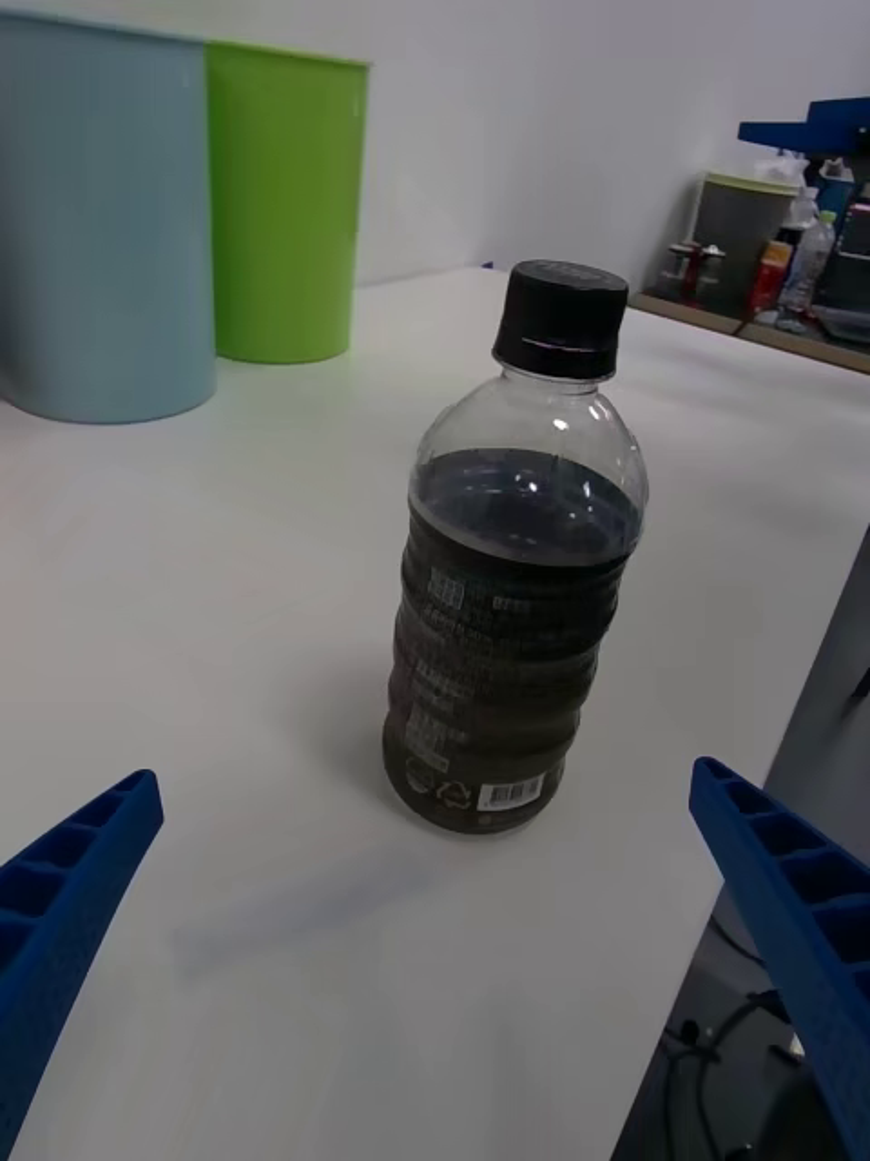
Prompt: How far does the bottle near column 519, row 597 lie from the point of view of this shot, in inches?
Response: ~7.6 inches.

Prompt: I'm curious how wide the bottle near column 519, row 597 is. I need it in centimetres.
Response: ~6.3 centimetres.

